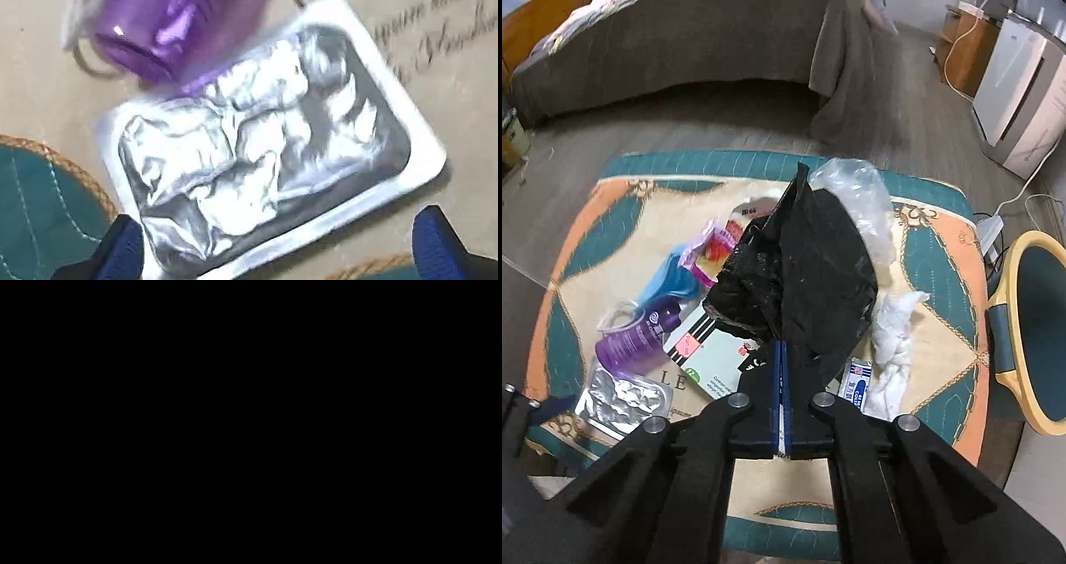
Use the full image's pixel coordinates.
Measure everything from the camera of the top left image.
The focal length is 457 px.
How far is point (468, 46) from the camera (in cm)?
14.3
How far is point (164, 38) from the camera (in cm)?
13.6
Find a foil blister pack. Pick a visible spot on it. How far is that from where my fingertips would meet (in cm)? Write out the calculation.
Where the fingertips would meet: at (280, 221), depth ≈ 13.1 cm
Foil blister pack: at (272, 140), depth ≈ 14.1 cm
Forward = object depth - fingertip depth = 14.1 - 13.1 = 1.0 cm
Right of the fingertips ≈ -0.2 cm
Down from the fingertips ≈ -2.3 cm
Total distance = √(forward² + right² + down²) = √(1.0² + (-0.2)² + (-2.3)²) = 2.5 cm
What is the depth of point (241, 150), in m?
0.142
